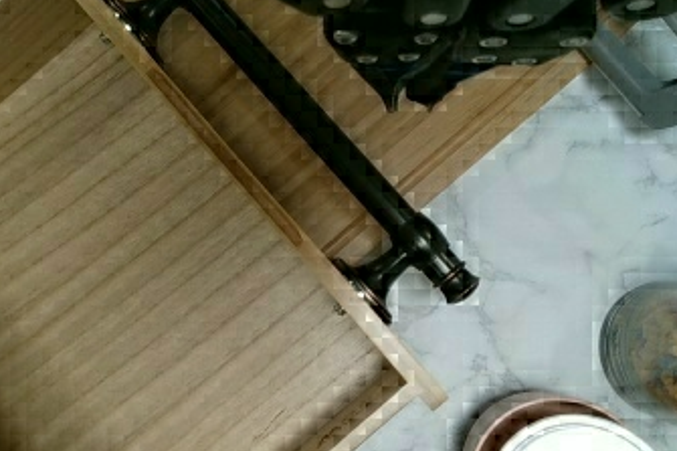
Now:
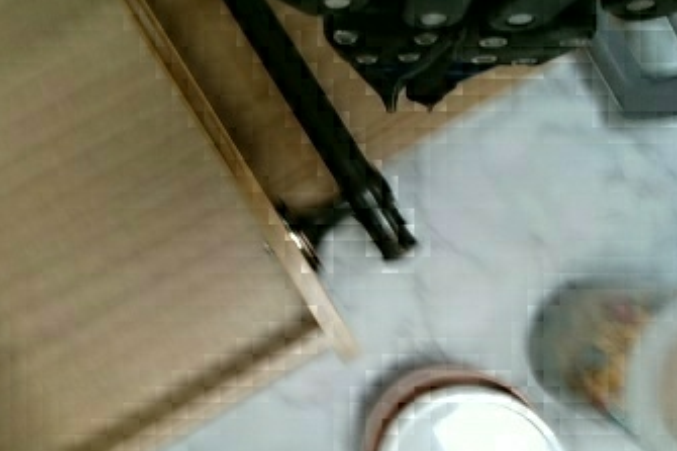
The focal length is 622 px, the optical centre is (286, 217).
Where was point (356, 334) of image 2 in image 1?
[432, 376]
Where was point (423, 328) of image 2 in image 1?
[497, 361]
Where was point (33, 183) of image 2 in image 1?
[106, 281]
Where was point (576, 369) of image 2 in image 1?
[657, 379]
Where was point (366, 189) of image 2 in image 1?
[420, 237]
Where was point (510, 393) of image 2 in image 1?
[595, 410]
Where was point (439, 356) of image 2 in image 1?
[518, 385]
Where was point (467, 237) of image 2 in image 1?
[522, 264]
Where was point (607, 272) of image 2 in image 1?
[664, 275]
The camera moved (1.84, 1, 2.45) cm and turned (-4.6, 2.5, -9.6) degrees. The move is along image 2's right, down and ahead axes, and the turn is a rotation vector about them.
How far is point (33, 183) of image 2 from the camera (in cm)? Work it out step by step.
In image 1: (106, 281)
Lens distortion: small
Corrected for the turn = (106, 281) rotated by (4.6, -2.5, 9.6) degrees = (73, 198)
Parallax in x = 73 - 33 = 40 px
Pixels from centre = 73 - 286 = -213 px
Depth = (focal length * move right - pixels from centre * move ahead) / parallax = (622 * 1.84 - (-213) * 2.45) / 40 = (1144.48 - (-521.85)) / 40 = 1666.33 / 40 = 41.7 cm
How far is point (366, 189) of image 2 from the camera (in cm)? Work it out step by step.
In image 1: (420, 237)
Lens distortion: small
Corrected for the turn = (420, 237) rotated by (4.6, -2.5, 9.6) degrees = (391, 207)
Parallax in x = 391 - 366 = 25 px
Pixels from centre = 391 - 286 = 105 px
Depth = (focal length * move right - pixels from centre * move ahead) / parallax = (622 * 1.84 - 105 * 2.45) / 25 = (1144.48 - 257.25) / 25 = 887.23 / 25 = 35.5 cm
